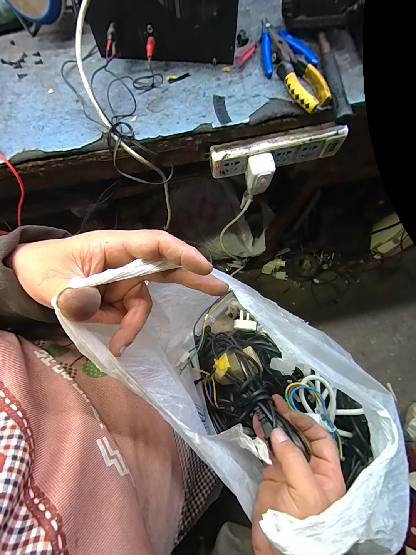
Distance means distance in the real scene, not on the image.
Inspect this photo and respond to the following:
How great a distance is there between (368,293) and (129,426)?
116.5 cm

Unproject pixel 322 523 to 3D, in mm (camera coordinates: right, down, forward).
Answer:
(88, 190, 187)

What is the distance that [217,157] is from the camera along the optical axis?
1.198ft

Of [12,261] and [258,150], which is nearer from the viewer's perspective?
[12,261]

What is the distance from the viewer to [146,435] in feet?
0.810

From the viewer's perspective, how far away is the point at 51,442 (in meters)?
0.180

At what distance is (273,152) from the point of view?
375mm

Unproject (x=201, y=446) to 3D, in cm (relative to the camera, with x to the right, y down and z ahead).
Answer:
(-0.6, 15.8, 22.7)

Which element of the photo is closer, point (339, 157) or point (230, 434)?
point (230, 434)

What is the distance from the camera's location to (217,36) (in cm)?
33.9

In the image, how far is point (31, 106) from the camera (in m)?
0.351

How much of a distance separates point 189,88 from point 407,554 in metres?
1.081

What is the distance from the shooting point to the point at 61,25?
0.384m

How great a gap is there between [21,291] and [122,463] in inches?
6.57

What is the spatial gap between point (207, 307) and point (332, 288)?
35.18 inches

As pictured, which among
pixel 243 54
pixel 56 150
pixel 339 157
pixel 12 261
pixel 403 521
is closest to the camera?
pixel 12 261

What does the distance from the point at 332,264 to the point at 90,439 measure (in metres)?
1.158

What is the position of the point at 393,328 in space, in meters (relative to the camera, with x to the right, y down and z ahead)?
(0.800, 0.221, 1.043)

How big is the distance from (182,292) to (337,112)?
1.037 feet

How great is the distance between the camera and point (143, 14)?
321mm

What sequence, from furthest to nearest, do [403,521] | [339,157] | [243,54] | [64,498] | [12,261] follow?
1. [339,157]
2. [243,54]
3. [403,521]
4. [12,261]
5. [64,498]

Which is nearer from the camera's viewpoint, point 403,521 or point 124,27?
point 403,521

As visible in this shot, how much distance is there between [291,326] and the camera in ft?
0.950
